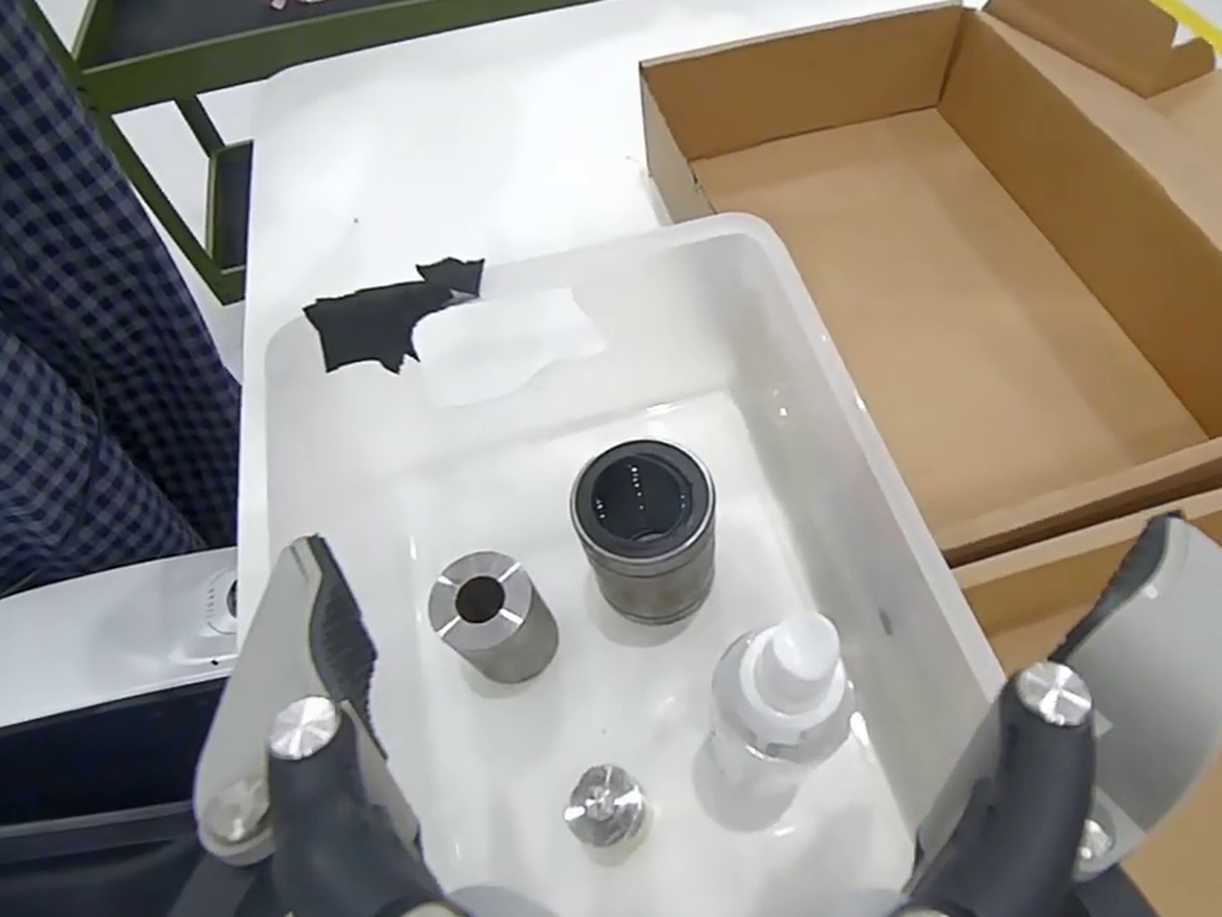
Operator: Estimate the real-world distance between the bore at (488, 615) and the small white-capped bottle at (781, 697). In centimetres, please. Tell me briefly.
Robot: Around 14.3 cm, point to point.
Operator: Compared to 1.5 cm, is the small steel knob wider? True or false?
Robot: True
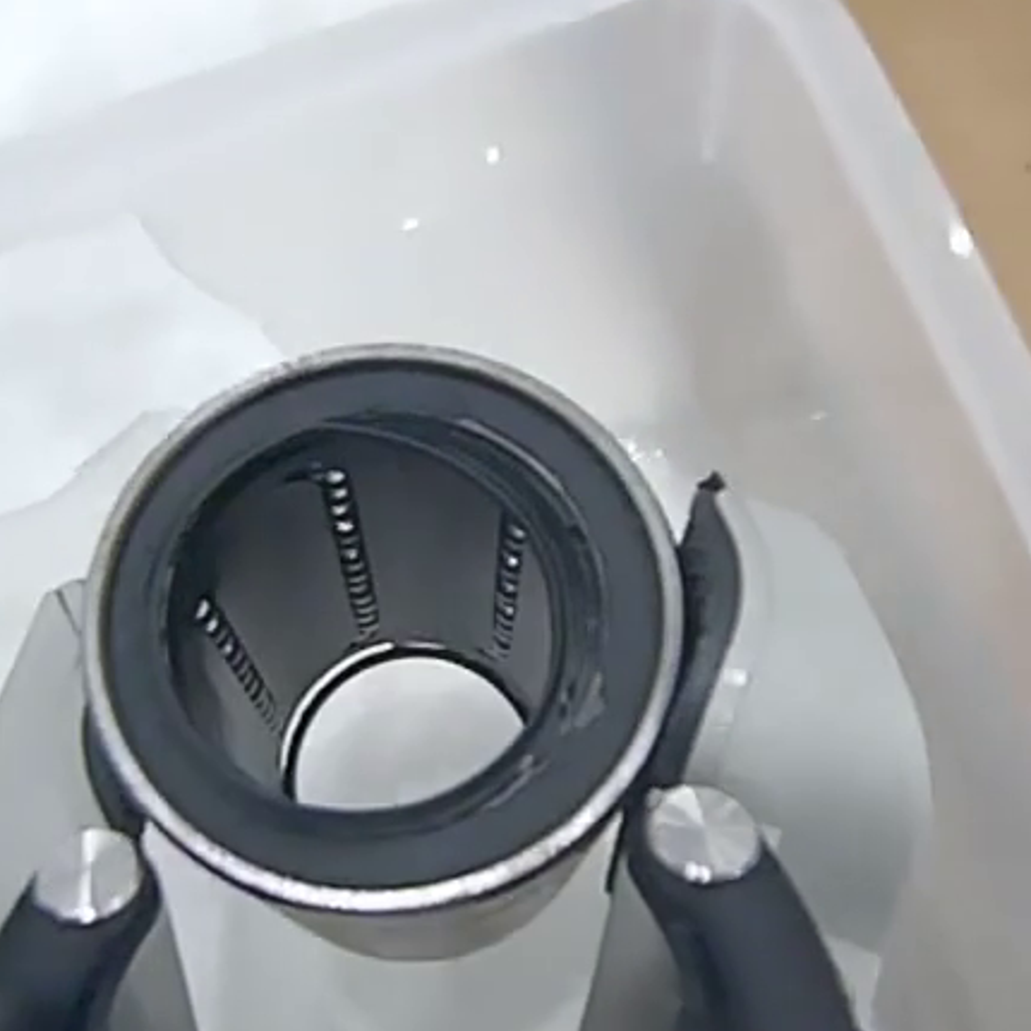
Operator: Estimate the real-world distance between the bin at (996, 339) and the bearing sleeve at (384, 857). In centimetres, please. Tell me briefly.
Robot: Around 7.2 cm, point to point.
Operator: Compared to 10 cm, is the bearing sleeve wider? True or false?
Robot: False
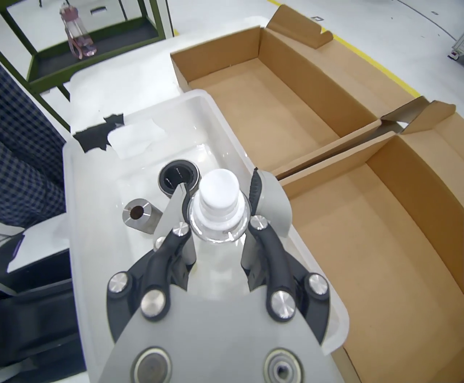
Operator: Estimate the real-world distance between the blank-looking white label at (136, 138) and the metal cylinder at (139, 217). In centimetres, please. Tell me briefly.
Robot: Around 11.3 cm, point to point.
